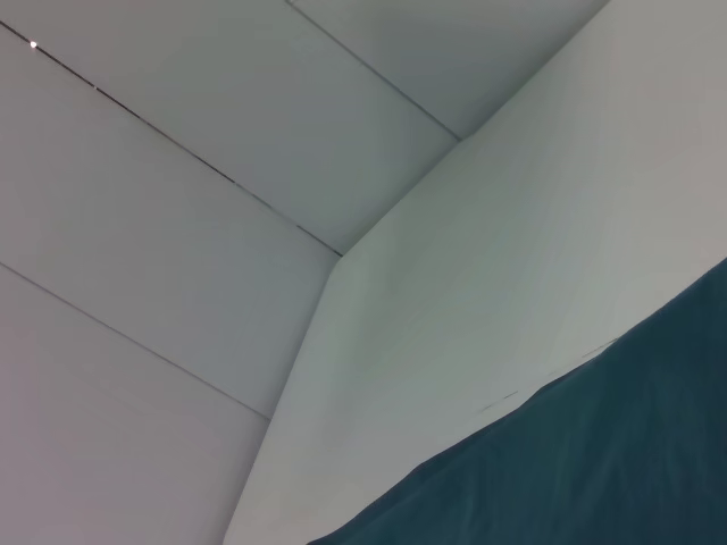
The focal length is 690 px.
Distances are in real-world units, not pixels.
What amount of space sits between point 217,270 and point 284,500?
45.8 centimetres

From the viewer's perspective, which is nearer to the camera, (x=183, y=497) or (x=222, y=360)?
(x=183, y=497)

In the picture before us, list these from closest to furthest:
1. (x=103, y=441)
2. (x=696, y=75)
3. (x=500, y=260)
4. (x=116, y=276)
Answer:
(x=696, y=75), (x=500, y=260), (x=103, y=441), (x=116, y=276)

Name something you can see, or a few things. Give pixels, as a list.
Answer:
- teal cloth (591, 466)

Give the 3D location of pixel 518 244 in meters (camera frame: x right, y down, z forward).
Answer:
(0.148, -0.030, 0.689)

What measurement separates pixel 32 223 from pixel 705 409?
967 mm

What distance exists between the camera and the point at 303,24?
1.004m

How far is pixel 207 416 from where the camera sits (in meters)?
1.036

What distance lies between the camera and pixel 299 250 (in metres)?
1.289

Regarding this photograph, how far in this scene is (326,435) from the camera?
847 mm

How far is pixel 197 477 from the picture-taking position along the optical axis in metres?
0.985

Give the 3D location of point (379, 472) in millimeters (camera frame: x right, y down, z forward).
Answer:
(9, 190, 662)

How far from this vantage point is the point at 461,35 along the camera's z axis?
959 millimetres

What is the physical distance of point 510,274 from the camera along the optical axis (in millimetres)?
667

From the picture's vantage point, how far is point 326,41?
3.324 feet

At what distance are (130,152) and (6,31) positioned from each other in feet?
0.904

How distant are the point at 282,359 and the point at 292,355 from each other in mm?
22

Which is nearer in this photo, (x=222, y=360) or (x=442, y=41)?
(x=442, y=41)
